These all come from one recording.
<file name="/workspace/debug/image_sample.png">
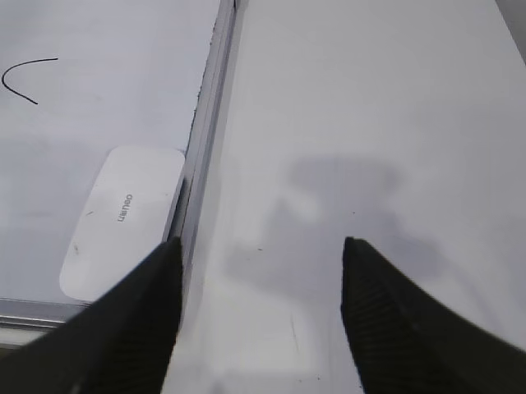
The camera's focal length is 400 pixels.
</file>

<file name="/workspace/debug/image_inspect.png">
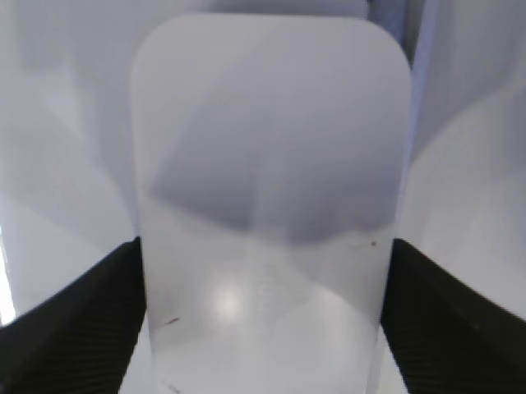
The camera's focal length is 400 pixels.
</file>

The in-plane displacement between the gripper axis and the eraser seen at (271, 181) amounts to 0.1 in right and 1.4 in up.
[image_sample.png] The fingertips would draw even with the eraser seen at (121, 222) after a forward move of 6.1 in.
